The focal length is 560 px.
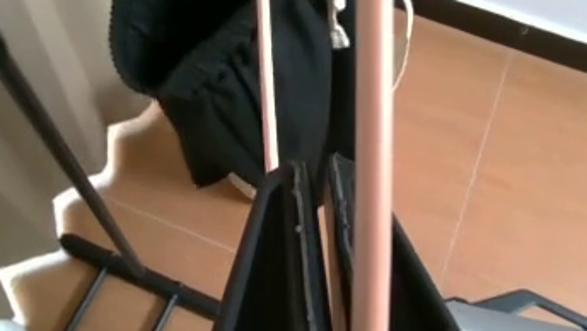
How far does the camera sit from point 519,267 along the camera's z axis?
121.1cm

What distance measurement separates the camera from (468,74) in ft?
4.797

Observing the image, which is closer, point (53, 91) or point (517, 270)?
point (53, 91)

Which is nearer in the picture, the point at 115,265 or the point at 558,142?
the point at 115,265

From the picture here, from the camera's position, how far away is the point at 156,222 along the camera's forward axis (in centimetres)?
121.7

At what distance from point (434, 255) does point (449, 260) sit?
0.034 meters

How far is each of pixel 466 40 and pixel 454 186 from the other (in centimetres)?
45.1

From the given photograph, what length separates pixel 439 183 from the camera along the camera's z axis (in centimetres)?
130.3

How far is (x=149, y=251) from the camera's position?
1183 mm

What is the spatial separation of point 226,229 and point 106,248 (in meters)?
0.258

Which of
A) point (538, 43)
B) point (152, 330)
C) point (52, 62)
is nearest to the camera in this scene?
point (52, 62)

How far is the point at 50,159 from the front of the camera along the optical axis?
3.594 ft

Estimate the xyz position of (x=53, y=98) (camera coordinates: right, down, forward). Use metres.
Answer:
(-0.421, -0.120, 0.976)

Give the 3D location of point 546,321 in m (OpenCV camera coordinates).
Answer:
(0.426, 0.261, 0.923)

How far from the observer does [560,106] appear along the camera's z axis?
141.8 centimetres

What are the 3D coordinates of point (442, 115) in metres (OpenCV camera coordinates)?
(0.371, -0.125, 1.396)

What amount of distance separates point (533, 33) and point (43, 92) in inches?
46.15

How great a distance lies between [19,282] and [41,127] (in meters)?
0.663

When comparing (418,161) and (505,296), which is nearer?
(505,296)

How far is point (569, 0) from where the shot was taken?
1361 millimetres

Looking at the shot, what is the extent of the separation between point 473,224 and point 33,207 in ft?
3.048

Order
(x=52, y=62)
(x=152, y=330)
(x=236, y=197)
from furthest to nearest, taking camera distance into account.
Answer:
1. (x=236, y=197)
2. (x=152, y=330)
3. (x=52, y=62)

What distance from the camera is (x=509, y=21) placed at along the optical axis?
1455 mm
